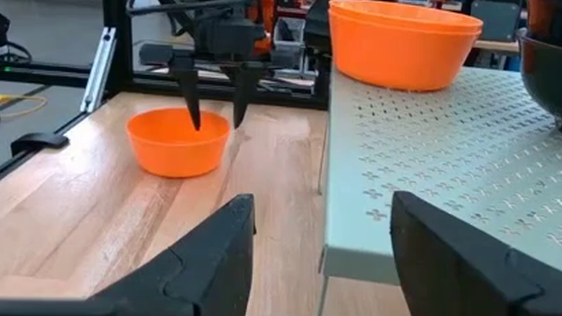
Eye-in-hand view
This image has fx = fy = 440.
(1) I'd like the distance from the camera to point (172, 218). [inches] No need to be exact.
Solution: 17
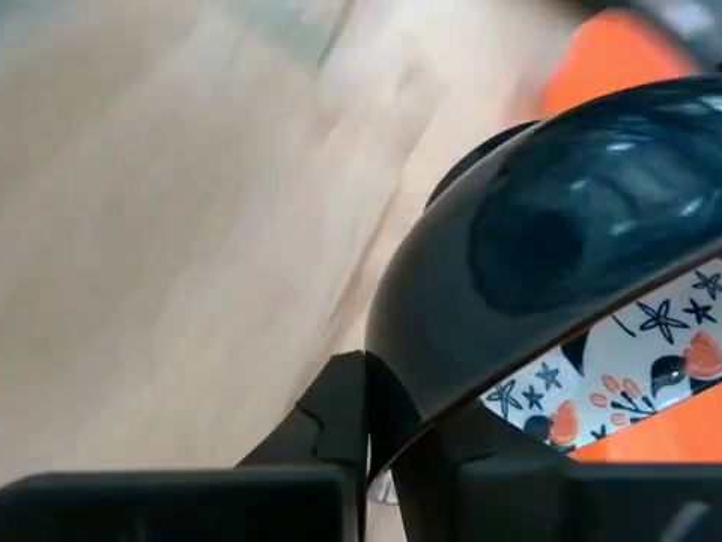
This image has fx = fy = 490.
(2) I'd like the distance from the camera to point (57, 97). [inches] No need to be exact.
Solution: 9
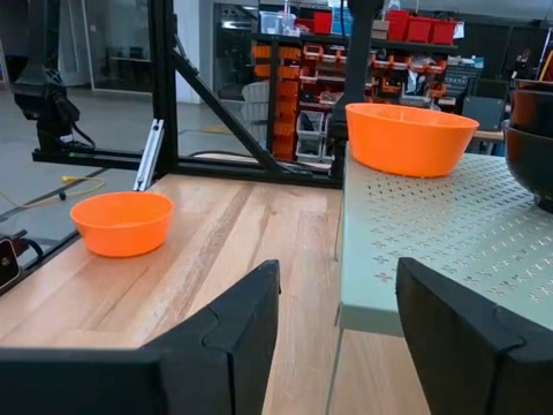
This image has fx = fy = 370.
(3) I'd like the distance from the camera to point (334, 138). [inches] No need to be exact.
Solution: 29
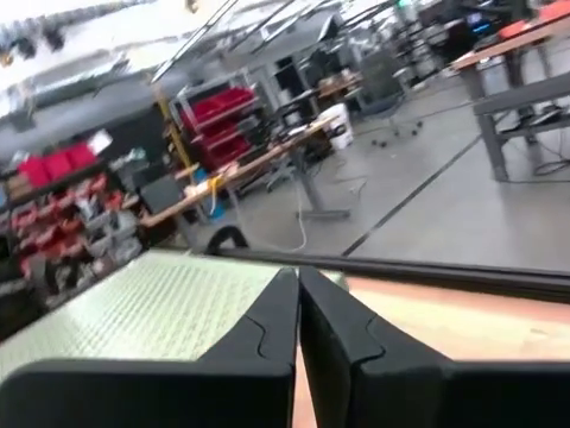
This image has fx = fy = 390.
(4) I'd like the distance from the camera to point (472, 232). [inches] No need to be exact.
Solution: 88
